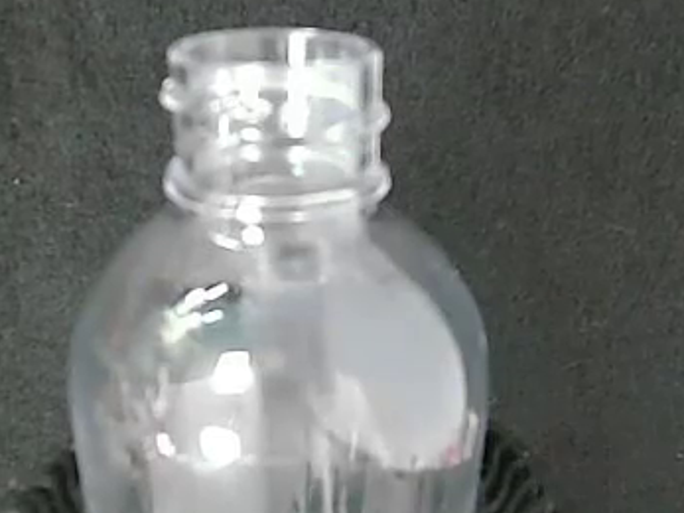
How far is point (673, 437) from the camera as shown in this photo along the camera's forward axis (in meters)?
0.21

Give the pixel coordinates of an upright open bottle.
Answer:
[284,437]

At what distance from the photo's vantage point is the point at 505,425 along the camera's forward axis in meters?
0.20

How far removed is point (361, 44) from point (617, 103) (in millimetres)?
56

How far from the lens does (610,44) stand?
19.1cm

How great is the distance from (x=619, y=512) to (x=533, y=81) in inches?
4.03

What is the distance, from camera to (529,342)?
0.656ft

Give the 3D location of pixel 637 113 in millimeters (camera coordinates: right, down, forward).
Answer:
(63, -30, 194)

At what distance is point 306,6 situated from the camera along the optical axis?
0.18 m

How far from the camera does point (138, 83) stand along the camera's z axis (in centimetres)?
17.9

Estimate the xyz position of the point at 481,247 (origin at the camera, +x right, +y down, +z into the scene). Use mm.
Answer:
(30, -2, 195)

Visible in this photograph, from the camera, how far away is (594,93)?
0.630 ft

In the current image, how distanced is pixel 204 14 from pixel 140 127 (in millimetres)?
25

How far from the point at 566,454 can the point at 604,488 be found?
0.01 m

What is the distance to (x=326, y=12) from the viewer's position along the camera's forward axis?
0.597 ft
